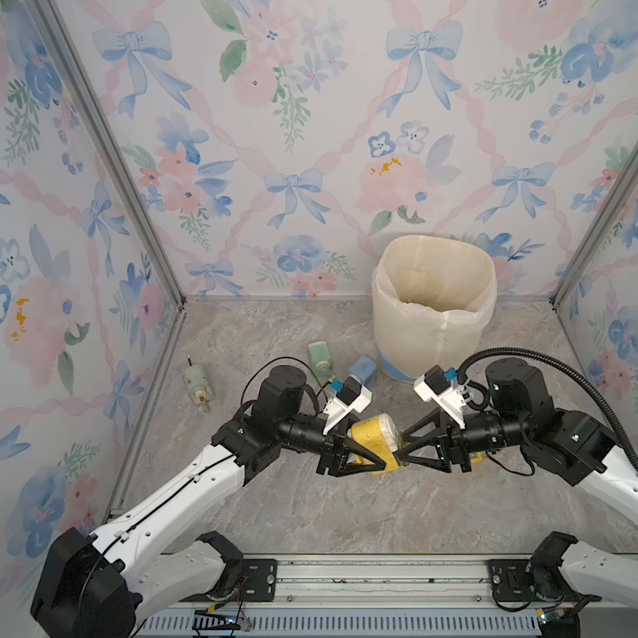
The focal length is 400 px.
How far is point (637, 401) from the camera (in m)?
0.935
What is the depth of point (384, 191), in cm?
99.6
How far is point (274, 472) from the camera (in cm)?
89.3
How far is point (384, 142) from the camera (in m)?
0.908
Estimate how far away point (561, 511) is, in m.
0.844
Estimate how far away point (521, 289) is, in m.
1.249
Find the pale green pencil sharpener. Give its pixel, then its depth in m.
(199, 387), 0.943 m
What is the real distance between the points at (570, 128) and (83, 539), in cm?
112.8
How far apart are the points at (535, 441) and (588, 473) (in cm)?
7.1
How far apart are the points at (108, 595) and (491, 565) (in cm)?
66.9
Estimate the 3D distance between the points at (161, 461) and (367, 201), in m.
0.800
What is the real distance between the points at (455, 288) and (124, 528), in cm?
82.9
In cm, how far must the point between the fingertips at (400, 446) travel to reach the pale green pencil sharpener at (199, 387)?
53.9
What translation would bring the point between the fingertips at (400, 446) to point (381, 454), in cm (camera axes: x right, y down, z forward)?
-3.2, 0.9, -1.6
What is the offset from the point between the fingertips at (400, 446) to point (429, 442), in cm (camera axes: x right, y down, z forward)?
3.4, -2.0, -5.5
